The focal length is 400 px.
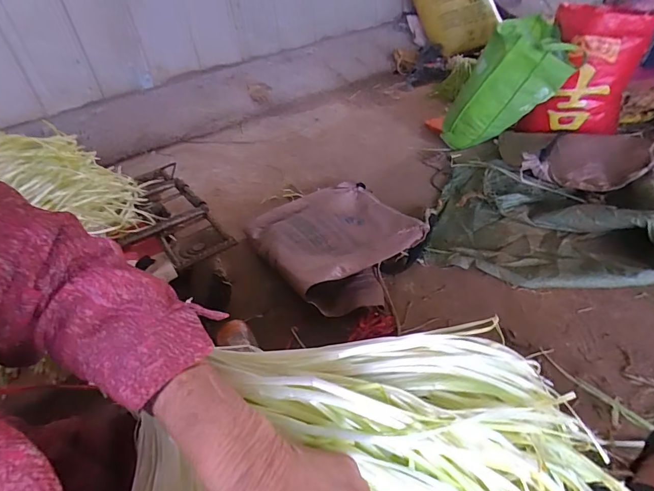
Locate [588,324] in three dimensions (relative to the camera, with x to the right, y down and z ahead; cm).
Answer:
(47.7, 14.4, 71.1)

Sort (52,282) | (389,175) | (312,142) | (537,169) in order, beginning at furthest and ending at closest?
(312,142)
(389,175)
(537,169)
(52,282)

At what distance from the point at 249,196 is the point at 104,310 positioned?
1.031 m

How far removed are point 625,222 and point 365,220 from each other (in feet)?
1.811

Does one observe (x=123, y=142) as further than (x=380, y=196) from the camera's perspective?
Yes

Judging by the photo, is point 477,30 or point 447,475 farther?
point 477,30

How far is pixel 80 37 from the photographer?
195.3cm

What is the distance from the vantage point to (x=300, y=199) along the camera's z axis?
3.576ft

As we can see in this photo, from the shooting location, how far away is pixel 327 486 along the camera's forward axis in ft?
0.722

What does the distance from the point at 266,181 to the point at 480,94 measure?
2.300ft

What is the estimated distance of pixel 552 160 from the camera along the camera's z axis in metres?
1.046

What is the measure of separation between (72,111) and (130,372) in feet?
6.025

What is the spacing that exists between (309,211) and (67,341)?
81.1 centimetres

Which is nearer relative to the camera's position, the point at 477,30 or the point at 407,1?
the point at 477,30

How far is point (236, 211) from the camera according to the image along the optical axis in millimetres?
1198

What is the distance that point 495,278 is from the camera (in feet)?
2.699

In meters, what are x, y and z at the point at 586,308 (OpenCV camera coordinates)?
(0.493, 0.118, 0.739)

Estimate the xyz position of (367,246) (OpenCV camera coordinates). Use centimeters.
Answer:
(9.2, 0.3, 88.4)

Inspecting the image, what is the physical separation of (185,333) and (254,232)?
78.5 cm

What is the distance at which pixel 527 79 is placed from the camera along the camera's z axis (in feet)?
3.551

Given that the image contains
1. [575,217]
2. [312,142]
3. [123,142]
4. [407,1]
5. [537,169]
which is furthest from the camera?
[407,1]

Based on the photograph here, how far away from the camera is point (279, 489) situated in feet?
0.692

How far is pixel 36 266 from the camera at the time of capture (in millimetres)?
234
